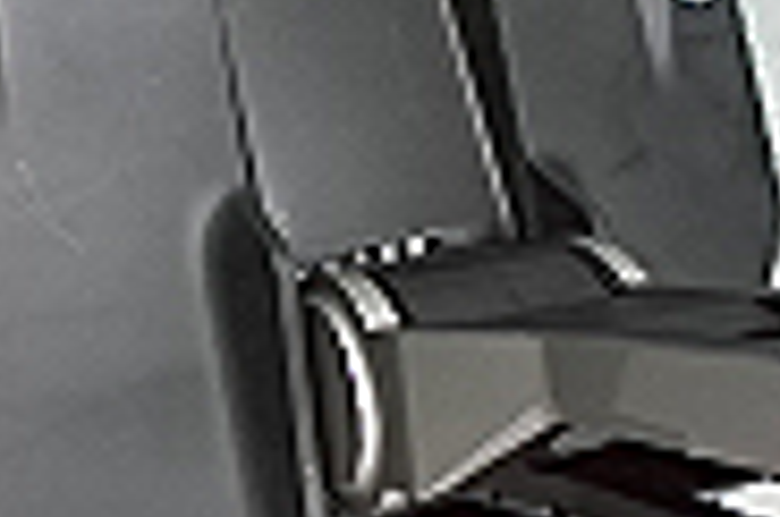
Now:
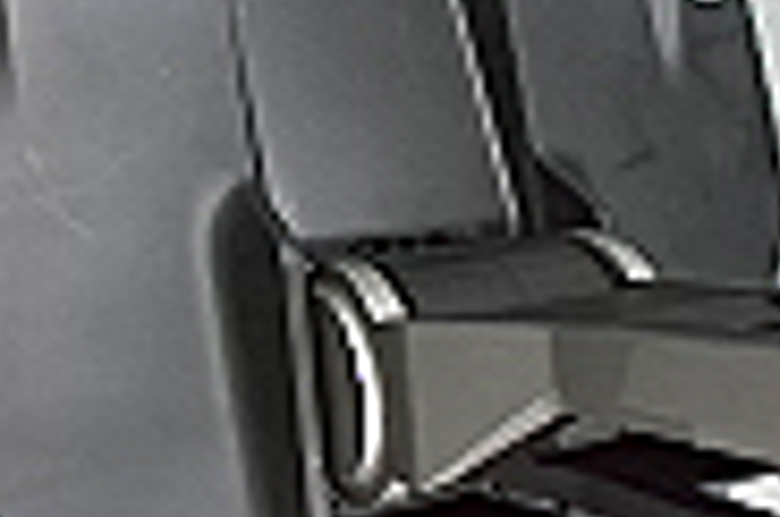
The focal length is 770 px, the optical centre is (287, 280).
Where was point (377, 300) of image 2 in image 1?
[369, 308]
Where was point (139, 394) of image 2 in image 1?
[134, 405]
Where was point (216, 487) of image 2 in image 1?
[212, 497]
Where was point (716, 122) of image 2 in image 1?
[708, 124]
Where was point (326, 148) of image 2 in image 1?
[318, 155]
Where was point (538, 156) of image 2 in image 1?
[529, 159]
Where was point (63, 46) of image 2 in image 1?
[54, 58]
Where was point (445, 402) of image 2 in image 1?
[438, 412]
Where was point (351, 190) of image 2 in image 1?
[344, 197]
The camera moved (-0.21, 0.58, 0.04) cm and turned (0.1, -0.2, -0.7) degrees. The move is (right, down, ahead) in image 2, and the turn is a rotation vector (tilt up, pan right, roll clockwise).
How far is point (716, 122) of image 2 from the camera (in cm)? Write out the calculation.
Same point in image 1: (708, 124)
Lens distortion: small
Without the rotation = (708, 124) rotated by (-0.1, 0.2, 0.7) degrees = (713, 130)
Parallax in y = 130 - 122 = 8 px, too small to triangulate
Estimated depth ~ 56.3 cm
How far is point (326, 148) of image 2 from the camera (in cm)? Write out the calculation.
Same point in image 1: (318, 155)
Lens distortion: small
Without the rotation = (318, 155) rotated by (-0.1, 0.2, 0.7) degrees = (322, 157)
Parallax in y = 157 - 148 = 9 px, too small to triangulate
Estimated depth ~ 48.7 cm
